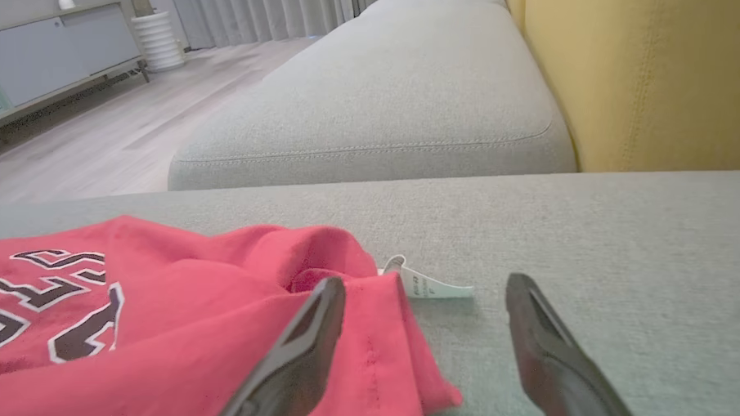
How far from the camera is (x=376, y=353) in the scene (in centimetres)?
12.1

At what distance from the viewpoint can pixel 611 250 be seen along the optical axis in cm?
20.1

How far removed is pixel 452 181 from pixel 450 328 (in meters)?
0.176

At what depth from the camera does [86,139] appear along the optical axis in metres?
2.031

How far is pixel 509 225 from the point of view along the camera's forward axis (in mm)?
241

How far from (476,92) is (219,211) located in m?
0.371

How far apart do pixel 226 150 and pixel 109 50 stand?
269.6cm

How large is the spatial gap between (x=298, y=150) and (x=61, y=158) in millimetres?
1784

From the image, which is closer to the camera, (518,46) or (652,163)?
(652,163)

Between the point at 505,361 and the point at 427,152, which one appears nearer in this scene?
the point at 505,361

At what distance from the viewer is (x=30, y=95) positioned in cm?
223.0

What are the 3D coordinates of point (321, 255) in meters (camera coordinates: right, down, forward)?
(-0.022, 0.022, 0.186)

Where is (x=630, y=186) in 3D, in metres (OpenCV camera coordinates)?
(0.186, -0.016, 0.269)

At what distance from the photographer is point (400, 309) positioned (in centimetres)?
13.0

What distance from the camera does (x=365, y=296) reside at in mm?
135

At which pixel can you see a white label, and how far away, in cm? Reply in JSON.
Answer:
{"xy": [427, 286], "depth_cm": 19.1}

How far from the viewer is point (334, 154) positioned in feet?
1.706

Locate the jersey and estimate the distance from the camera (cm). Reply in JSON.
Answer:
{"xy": [141, 354], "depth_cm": 13.1}

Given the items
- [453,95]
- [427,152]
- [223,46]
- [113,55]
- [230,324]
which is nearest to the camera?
[230,324]
